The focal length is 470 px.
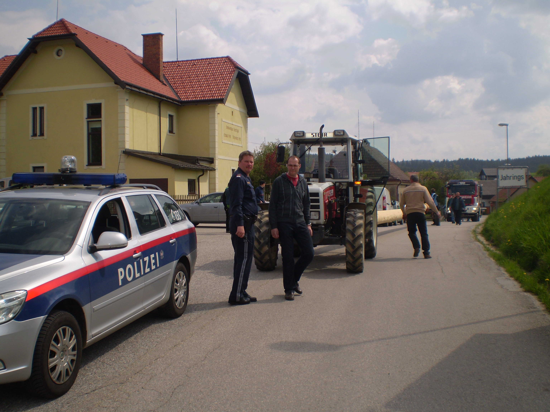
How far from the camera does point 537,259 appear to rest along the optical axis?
8602 mm

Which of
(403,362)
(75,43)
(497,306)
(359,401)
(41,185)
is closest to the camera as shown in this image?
(359,401)

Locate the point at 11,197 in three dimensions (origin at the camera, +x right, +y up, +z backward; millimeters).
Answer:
(-2588, 87, -4645)

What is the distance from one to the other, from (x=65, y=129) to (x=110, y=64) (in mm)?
4305

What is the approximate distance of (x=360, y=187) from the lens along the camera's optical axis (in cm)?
1149

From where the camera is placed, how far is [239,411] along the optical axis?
3354mm

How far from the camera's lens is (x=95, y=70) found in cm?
2456

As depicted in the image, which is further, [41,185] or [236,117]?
[236,117]

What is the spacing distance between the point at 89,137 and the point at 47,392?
2369cm

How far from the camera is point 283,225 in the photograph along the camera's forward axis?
22.4 ft

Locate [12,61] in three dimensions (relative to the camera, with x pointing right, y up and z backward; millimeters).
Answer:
(-16266, 8966, -29234)

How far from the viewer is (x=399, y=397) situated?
3.59 meters

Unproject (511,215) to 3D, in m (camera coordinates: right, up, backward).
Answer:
(7.11, -0.29, -14.22)

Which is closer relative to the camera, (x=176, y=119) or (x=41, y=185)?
(x=41, y=185)

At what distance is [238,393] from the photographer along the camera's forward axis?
365 cm

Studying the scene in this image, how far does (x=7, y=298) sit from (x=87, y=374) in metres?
1.18

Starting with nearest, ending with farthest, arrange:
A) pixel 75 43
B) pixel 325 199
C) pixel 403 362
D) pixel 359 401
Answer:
pixel 359 401
pixel 403 362
pixel 325 199
pixel 75 43

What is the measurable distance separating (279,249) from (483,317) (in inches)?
281

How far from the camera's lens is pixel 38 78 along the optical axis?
84.0 feet

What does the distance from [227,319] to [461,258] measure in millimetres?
7027

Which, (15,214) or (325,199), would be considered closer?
(15,214)

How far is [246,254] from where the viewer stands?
20.7 feet

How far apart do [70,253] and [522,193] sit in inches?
744
